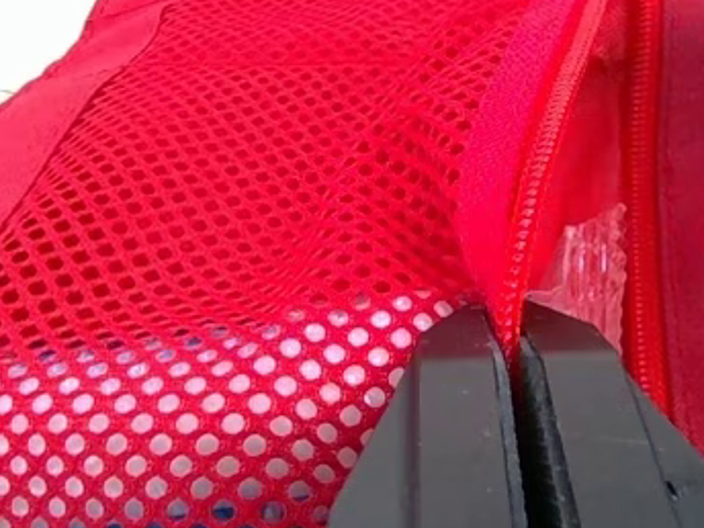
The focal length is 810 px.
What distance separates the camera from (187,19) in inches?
6.97

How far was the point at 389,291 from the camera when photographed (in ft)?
0.345

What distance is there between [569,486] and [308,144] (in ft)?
0.286

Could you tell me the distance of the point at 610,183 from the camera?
0.411 feet

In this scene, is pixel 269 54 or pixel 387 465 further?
pixel 269 54

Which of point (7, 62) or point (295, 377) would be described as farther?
point (7, 62)

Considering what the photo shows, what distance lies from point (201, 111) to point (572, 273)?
0.075m

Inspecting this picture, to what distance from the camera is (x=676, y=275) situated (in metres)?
0.121

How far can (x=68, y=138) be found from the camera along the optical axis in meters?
0.153

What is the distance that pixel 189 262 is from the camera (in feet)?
0.402

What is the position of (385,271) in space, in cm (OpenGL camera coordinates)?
(0.5, -0.1, -10.8)

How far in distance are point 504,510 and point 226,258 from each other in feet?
0.235

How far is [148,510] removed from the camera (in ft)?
0.314

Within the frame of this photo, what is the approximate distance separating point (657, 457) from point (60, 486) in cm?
7.0

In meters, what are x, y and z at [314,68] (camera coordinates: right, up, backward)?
(-0.007, 0.037, -0.152)

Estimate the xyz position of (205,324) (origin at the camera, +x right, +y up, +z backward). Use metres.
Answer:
(-0.020, -0.008, -0.112)

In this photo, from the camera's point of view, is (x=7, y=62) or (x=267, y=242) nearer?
(x=267, y=242)

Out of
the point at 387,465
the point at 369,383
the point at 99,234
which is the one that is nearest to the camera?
the point at 387,465

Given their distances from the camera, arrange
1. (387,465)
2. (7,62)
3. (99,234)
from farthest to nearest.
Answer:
(7,62) > (99,234) > (387,465)

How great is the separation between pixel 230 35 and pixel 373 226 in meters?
0.072

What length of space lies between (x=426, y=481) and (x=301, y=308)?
4.8 centimetres

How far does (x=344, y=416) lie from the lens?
3.79 inches

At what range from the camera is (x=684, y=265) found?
12.2cm
